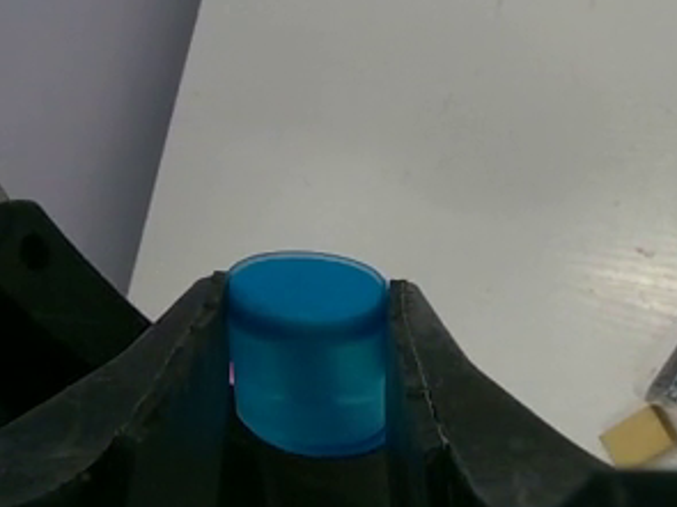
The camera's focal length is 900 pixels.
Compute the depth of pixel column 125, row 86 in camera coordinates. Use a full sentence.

The distance from the camera to pixel column 125, row 86 is 77.6 centimeters.

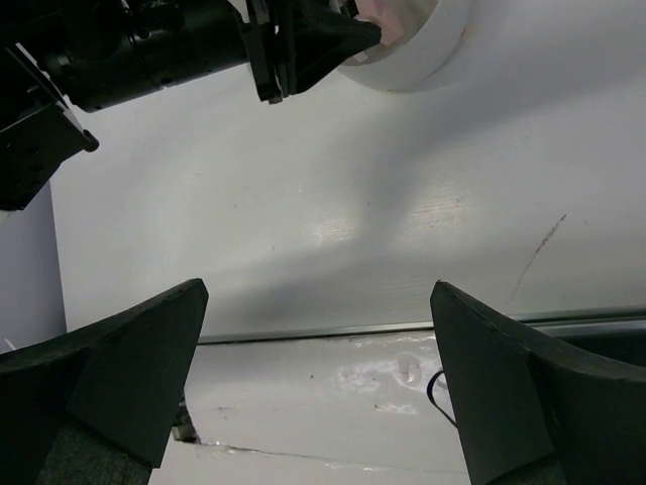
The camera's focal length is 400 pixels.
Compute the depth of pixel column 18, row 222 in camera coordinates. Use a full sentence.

The distance from the camera to pixel column 18, row 222 is 79.4 centimeters.

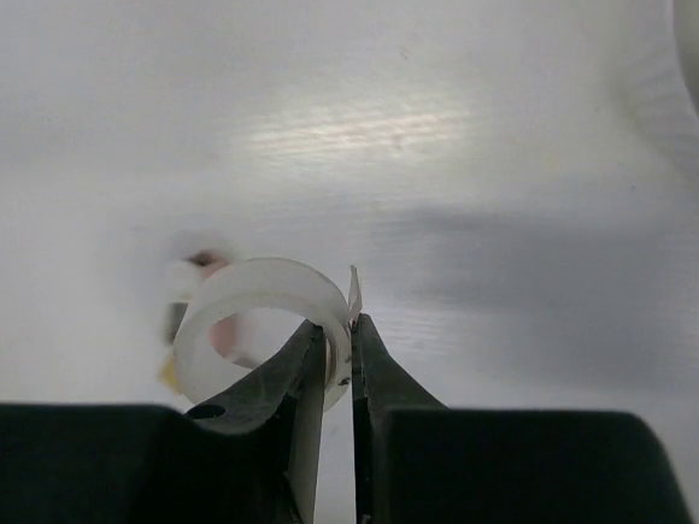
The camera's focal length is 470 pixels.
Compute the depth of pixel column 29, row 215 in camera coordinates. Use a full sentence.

The distance from the camera to pixel column 29, row 215 is 31.9 centimeters.

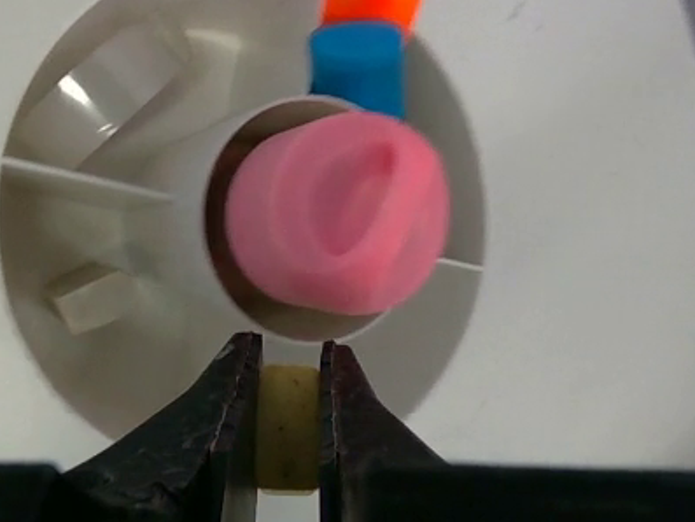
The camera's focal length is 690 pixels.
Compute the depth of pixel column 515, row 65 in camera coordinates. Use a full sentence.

The distance from the camera to pixel column 515, row 65 is 35.3 centimeters.

